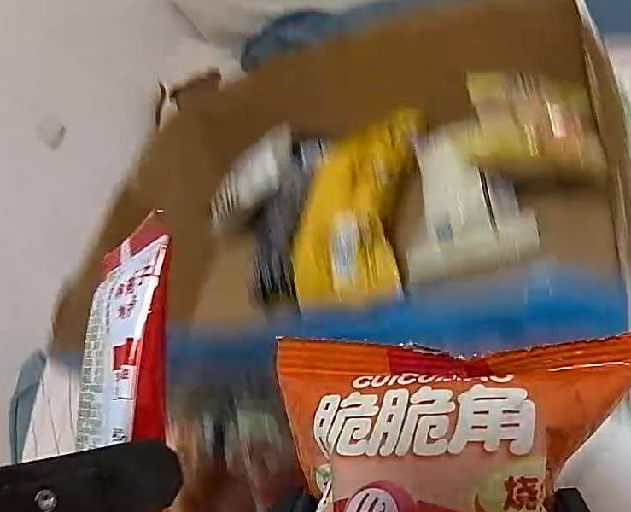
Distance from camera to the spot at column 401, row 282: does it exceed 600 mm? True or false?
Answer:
false
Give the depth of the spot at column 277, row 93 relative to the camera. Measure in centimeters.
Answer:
The depth is 40.1 cm.
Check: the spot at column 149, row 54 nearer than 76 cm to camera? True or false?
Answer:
false
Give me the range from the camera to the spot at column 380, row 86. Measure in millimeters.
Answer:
Around 377 mm.
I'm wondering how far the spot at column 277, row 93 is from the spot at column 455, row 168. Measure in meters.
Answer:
The distance is about 0.168 m.
